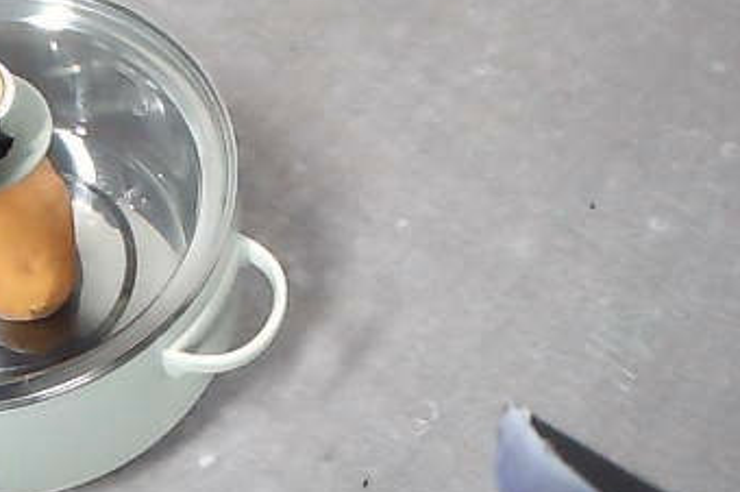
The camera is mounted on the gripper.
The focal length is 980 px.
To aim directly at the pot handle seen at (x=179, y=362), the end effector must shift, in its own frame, down.
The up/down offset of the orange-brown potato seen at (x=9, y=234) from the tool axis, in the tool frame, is 9.6 cm down.
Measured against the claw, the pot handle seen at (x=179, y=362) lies left.
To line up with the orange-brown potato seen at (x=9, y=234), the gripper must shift left.
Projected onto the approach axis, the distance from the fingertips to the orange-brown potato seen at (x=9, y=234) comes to 32.9 cm.
